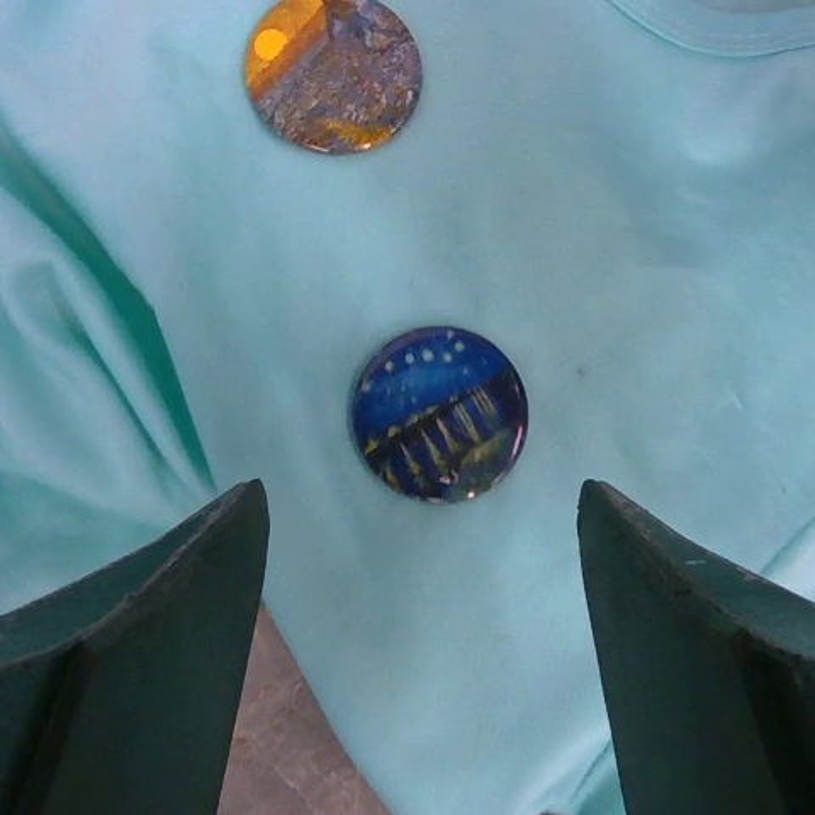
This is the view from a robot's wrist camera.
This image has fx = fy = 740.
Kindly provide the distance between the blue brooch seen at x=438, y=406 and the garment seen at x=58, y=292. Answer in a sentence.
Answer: The real-world distance between the blue brooch seen at x=438, y=406 and the garment seen at x=58, y=292 is approximately 3.5 in.
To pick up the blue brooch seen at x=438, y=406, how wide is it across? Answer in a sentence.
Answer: To grasp the blue brooch seen at x=438, y=406, the gripper must open about 1.7 in.
